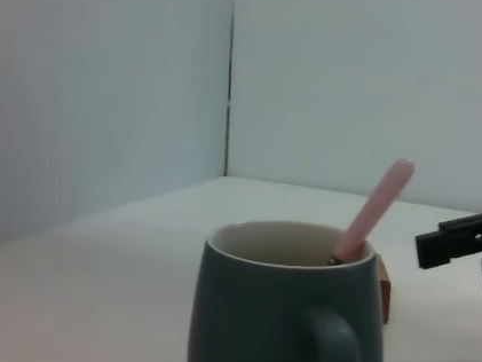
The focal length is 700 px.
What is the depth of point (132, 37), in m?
0.738
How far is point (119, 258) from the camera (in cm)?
58.5
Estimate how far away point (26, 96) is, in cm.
61.6
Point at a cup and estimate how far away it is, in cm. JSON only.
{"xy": [285, 324], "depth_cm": 28.8}
